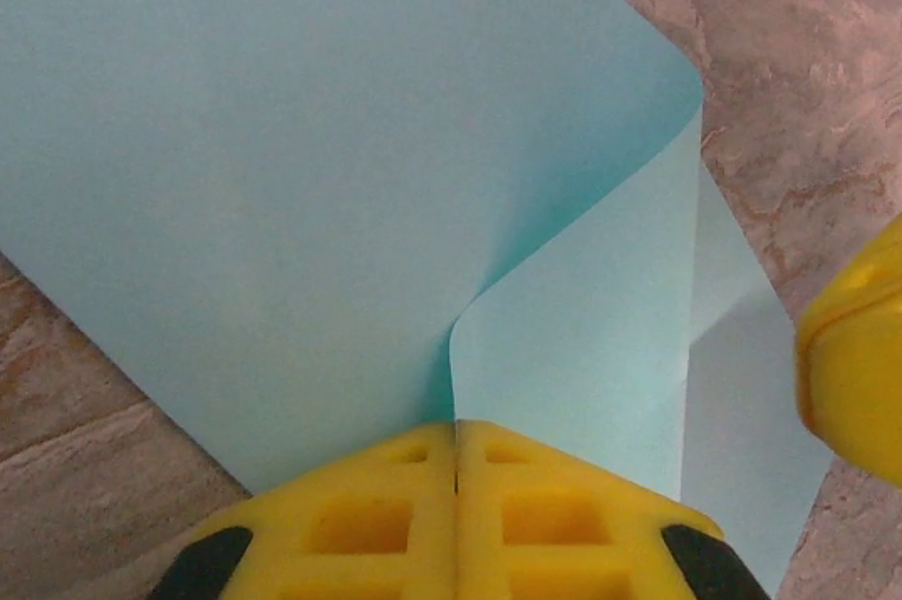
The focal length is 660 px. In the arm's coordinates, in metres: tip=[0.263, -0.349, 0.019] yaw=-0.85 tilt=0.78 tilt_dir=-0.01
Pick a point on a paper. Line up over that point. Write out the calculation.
Paper: at (269, 79)
Going straight down, the gripper lands at: (439, 456)
Gap right in the image ≈ -0.027 m
Gap up in the image ≈ 0.051 m
Image right, in the arm's axes = (cos(yaw), sin(yaw)) = (cos(-0.85), sin(-0.85)) = (0.660, -0.751)
Image up, in the arm's axes = (-sin(yaw), cos(yaw)) = (0.751, 0.660)
Move = gap right * image right + gap up * image up = -0.027 * (0.660, -0.751) + 0.051 * (0.751, 0.660) = (0.020, 0.054) m
New position = tip + move = (0.263, -0.349) + (0.020, 0.054) = (0.283, -0.295) m
Distance to move = sqrt(0.020^2 + 0.054^2) = 0.058 m
Lined up before moving (within 0.02 m)? 0.058 >= 0.02, so no
